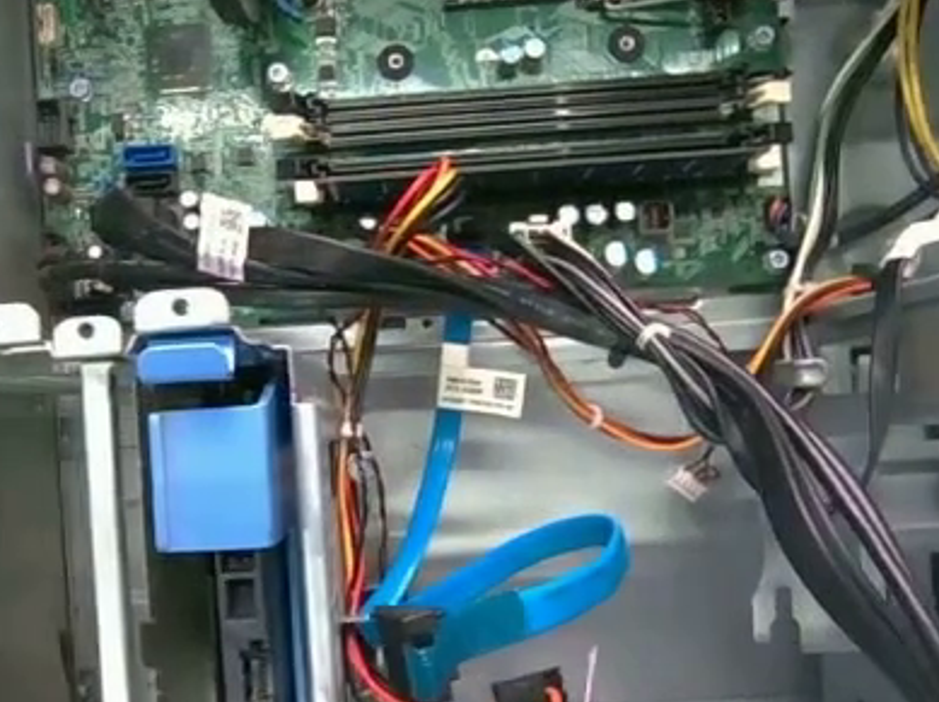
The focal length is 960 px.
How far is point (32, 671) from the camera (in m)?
0.286
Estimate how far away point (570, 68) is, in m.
0.310
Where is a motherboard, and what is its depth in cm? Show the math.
Pixel: (281, 20)
Edge pixels: (37, 61), (783, 61)
Apparent span = 783 − 37 = 746 px
Actual span ≈ 24.3 cm
Depth = focal length × actual span / apparent span = 960 × 24.3 / 746 = 31.3 cm
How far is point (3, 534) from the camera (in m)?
0.275
